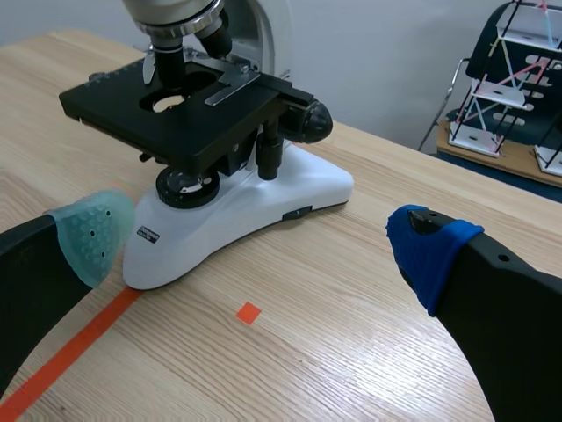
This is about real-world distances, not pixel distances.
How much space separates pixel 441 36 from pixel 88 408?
1437 millimetres

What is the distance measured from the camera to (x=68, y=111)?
26.8 centimetres

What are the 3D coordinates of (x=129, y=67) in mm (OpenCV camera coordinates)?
(-142, -129, 308)

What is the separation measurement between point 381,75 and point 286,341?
1.263m

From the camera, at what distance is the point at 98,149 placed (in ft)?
1.681

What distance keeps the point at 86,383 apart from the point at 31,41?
0.791 metres

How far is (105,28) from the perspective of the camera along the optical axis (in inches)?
52.90

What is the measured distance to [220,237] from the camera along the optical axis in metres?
0.376

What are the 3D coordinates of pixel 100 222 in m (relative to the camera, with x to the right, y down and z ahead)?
(-0.055, 0.004, 0.102)

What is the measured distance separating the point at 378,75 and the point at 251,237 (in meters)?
1.158

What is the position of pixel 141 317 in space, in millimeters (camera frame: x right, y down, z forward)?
(-144, 108, 340)

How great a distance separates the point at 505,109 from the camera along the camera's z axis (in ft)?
3.727

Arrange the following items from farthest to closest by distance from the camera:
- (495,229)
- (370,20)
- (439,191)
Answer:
(370,20) → (439,191) → (495,229)

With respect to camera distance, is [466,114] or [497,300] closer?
[497,300]

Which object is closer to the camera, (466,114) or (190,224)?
(190,224)

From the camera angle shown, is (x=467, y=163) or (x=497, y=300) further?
(x=467, y=163)

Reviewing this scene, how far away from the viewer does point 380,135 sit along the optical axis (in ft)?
5.082

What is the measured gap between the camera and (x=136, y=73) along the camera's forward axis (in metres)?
0.301

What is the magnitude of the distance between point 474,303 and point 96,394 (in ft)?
1.061

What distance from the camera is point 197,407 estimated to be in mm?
289

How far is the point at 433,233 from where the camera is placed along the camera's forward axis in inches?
3.80

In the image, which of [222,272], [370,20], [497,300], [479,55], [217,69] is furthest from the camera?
[370,20]

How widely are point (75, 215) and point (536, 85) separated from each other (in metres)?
1.329
